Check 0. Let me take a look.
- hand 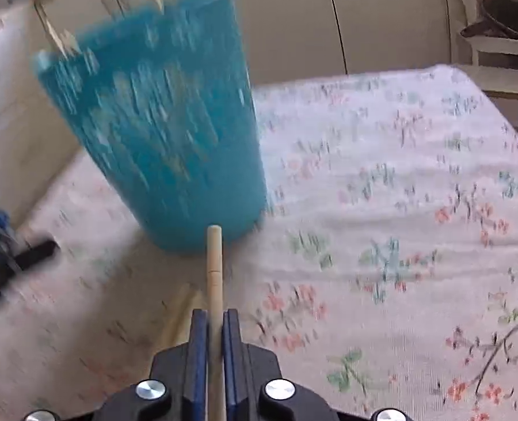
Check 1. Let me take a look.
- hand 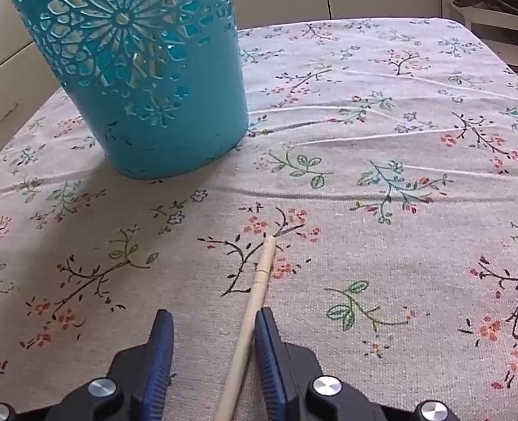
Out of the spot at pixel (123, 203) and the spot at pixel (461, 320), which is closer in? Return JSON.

{"estimate": "spot at pixel (461, 320)"}

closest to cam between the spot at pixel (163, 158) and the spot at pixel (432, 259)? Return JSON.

{"estimate": "spot at pixel (432, 259)"}

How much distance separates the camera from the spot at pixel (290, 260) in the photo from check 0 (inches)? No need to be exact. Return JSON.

{"estimate_in": 9}

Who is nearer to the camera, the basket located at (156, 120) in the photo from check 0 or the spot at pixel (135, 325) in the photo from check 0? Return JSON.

{"estimate": "basket located at (156, 120) in the photo from check 0"}

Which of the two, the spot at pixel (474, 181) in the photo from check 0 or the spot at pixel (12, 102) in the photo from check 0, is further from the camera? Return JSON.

{"estimate": "spot at pixel (12, 102) in the photo from check 0"}

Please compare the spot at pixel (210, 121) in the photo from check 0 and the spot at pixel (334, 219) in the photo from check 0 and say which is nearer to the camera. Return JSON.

{"estimate": "spot at pixel (210, 121) in the photo from check 0"}

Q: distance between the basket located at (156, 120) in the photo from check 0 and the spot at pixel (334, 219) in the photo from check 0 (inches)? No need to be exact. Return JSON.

{"estimate_in": 5}

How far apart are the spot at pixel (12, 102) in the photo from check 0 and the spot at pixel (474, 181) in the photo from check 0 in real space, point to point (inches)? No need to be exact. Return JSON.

{"estimate_in": 55}

